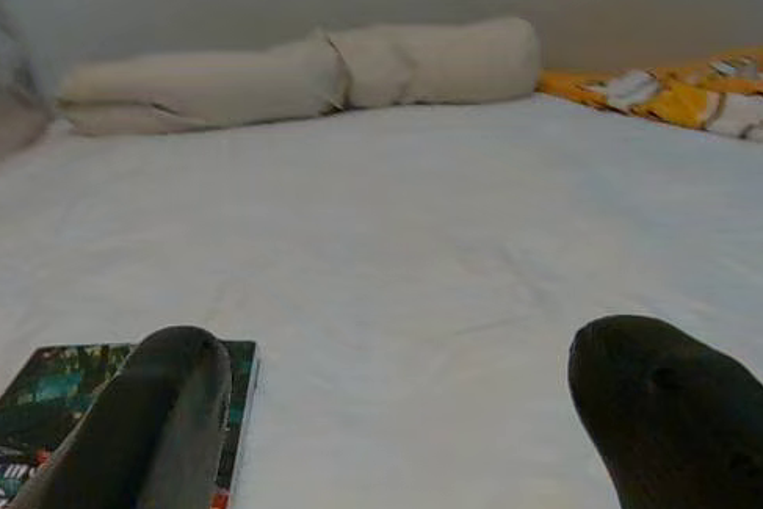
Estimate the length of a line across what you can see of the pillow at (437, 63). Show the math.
Real size ≈ 32.8 cm
Edges: (349, 69), (539, 57)
Size in pixels = √((539 − 349)² + (69 − 57)²) = 190 px
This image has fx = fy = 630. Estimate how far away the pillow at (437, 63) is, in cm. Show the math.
Distance from the camera = focal length × real size / size in pixels = 630 × 32.8 / 190 = 108.8 cm
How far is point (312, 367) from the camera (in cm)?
40.0
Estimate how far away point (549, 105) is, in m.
1.027
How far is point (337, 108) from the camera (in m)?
1.087
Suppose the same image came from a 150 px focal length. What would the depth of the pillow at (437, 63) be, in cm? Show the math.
Distance from the camera = focal length × real size / size in pixels = 150 × 32.8 / 190 = 25.9 cm
